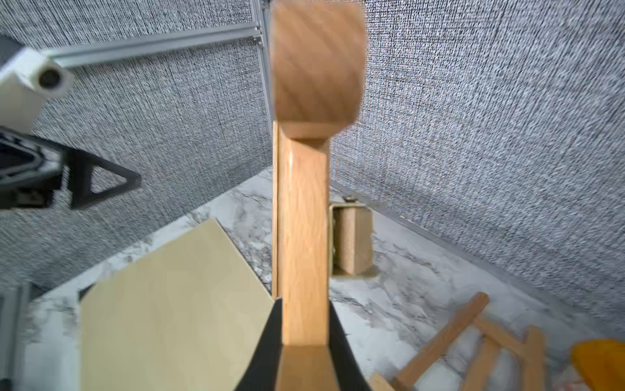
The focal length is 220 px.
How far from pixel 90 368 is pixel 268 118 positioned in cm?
70.5

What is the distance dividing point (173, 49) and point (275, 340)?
2.154 feet

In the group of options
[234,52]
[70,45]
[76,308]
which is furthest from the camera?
[234,52]

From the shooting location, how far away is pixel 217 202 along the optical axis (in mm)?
689

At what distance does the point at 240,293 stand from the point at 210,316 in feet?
0.21

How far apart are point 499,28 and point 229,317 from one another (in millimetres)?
624

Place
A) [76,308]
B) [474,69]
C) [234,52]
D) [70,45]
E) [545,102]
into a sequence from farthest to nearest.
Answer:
[234,52] > [76,308] > [70,45] > [474,69] > [545,102]

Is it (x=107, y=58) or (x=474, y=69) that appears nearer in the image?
(x=474, y=69)

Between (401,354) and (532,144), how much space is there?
14.63 inches

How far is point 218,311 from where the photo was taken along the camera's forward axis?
428 millimetres

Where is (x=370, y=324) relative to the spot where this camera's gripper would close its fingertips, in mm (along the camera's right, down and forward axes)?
(118, 175, 296)

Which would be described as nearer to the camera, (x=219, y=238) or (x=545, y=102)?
(x=545, y=102)

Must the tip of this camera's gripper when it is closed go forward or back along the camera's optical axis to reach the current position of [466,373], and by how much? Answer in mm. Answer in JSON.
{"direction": "forward", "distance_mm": 235}

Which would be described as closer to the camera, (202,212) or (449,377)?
(449,377)

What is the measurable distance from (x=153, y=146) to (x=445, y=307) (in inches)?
29.75

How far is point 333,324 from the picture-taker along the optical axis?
78 millimetres

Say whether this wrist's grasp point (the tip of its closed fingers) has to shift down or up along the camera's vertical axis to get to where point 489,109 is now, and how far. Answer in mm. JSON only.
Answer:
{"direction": "up", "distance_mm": 174}

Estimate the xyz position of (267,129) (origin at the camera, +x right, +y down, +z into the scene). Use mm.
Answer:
(-137, -206, 798)

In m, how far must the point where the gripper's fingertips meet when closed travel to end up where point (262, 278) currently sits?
0.41

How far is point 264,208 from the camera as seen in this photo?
653 millimetres

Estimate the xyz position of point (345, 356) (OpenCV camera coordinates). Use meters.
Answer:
(0.012, 0.047, 0.065)

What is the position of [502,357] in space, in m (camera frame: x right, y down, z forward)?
(0.311, 0.246, 0.342)

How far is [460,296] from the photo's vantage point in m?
0.42

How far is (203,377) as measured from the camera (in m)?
0.35

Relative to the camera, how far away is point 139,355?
0.38 m

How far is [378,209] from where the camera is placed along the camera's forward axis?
609 millimetres

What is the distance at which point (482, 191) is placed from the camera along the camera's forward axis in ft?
1.34
